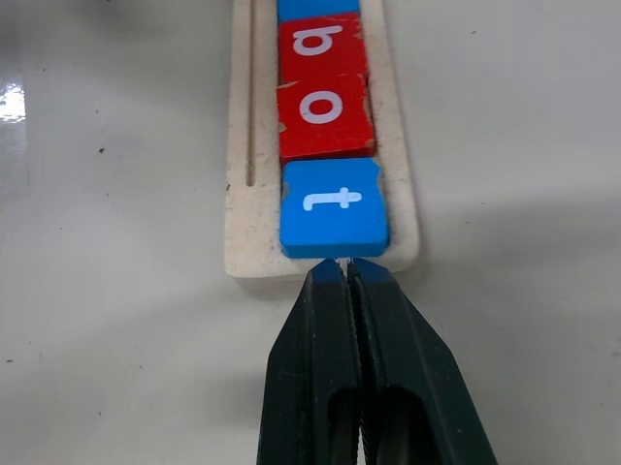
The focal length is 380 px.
Report the depth value at the spot at pixel [78, 199].
139mm.
If I'm looking through this camera, how far away is the spot at pixel [368, 339]?
66mm.
Give the pixel coordinates of a wooden tray.
[244, 144]
